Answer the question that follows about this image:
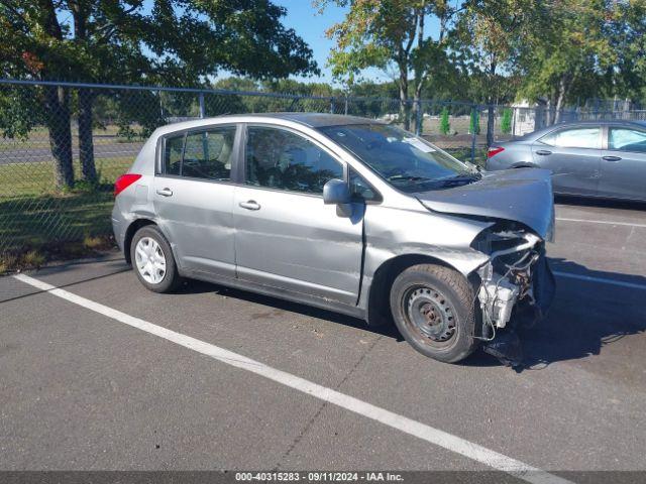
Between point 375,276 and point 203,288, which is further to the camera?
point 203,288

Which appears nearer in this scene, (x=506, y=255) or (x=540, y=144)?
(x=506, y=255)

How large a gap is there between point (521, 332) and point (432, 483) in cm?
210

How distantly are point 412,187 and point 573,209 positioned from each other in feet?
22.6

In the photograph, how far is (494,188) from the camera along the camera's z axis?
14.2 feet

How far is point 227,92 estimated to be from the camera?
8.83 meters

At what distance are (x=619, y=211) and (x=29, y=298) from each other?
29.8 feet

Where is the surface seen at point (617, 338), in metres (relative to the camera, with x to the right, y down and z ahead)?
(2.32, 0.76, 4.50)

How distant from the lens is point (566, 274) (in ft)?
20.3

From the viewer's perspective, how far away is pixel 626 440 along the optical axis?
10.3 ft

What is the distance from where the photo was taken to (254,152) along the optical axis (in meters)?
4.91

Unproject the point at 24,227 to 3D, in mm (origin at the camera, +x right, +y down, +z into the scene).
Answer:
(-4264, -209, 8172)

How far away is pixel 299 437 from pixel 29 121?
294 inches

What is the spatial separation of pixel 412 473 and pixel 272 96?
7404 millimetres

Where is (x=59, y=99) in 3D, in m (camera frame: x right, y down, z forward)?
(-4.77, -2.58, 10.34)

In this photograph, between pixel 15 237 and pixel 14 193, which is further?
pixel 14 193

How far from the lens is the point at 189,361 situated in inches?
165

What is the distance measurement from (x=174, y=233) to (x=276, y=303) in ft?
3.79

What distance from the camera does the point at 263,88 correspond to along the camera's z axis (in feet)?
65.2

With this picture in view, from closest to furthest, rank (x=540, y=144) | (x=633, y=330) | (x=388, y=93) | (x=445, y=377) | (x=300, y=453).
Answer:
1. (x=300, y=453)
2. (x=445, y=377)
3. (x=633, y=330)
4. (x=540, y=144)
5. (x=388, y=93)

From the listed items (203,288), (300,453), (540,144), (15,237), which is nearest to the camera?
(300,453)

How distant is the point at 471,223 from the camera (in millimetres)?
3820

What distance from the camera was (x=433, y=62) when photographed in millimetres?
16094
